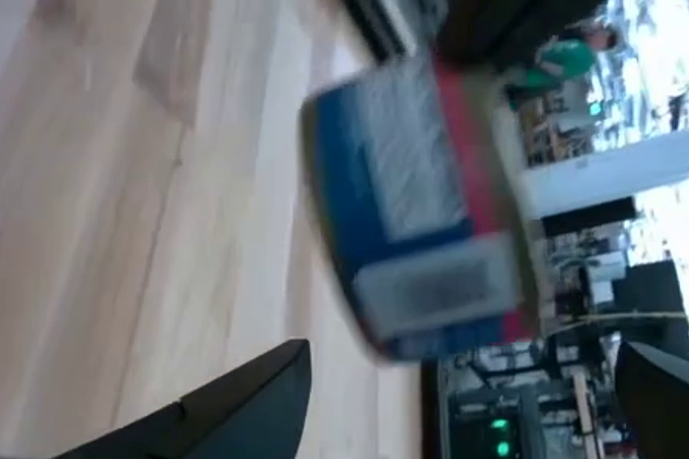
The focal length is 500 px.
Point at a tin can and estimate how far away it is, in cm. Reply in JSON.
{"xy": [428, 235], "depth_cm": 10.6}
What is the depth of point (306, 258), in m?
0.351
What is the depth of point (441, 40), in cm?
11.0
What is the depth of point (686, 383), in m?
0.083
